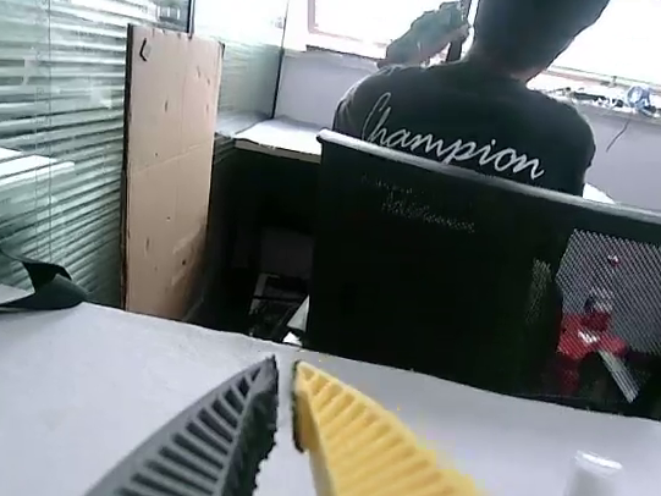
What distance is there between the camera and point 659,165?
205.7 cm

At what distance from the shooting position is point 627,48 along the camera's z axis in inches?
80.22

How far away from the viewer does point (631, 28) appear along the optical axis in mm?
2015

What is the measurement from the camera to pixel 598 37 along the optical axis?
2055 mm

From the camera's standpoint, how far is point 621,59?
2055mm
